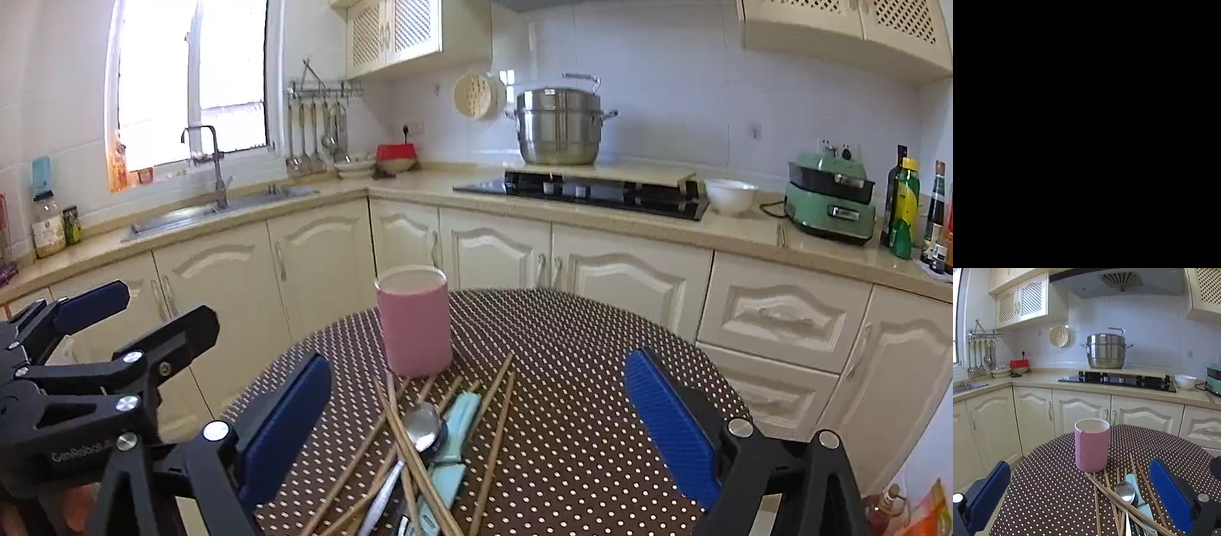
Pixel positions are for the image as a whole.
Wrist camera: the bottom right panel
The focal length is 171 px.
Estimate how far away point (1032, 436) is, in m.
1.364
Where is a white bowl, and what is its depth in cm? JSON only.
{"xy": [1185, 381], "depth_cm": 86.3}
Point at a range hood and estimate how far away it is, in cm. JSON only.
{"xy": [1117, 274], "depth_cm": 85.7}
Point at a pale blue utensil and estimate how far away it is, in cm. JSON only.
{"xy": [1144, 511], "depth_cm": 25.5}
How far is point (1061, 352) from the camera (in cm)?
165.2
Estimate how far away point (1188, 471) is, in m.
0.359
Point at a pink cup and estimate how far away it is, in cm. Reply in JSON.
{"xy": [1092, 444], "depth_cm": 36.6}
